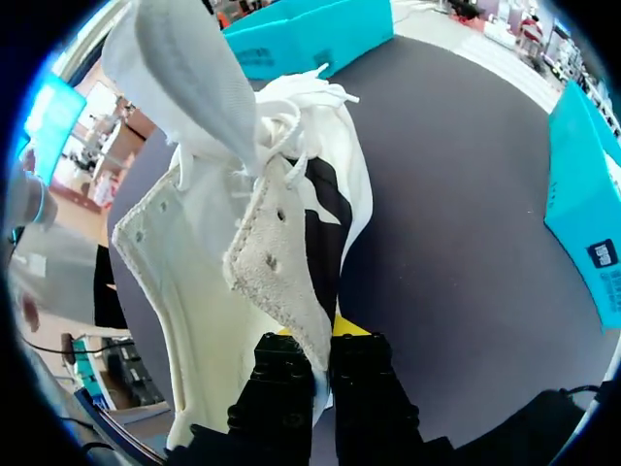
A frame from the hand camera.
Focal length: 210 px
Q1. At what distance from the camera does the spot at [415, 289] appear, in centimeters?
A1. Approximately 18.2 cm.

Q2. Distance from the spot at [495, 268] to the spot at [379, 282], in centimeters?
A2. Best guess: 13.4 cm.

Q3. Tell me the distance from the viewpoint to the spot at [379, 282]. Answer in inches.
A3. Maybe 7.6 in.

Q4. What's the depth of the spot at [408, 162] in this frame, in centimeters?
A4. Close to 21.3 cm.

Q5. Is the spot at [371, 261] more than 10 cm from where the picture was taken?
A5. Yes.

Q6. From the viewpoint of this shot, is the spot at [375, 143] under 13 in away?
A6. Yes.

